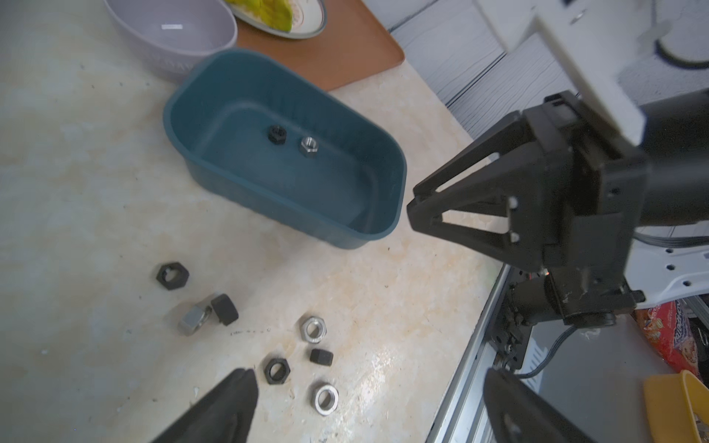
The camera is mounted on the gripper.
The distance between the lens and point column 105, row 61 is 26.4 cm.
Between point column 534, row 320 and point column 323, row 20, the distance is 56.4 cm.
The camera is separated from point column 644, row 128 by 10.2 cm.
From the lens, point column 588, row 130 is about 10.7 cm away.
In camera coordinates, point column 432, row 36 has a depth of 56.0 cm.
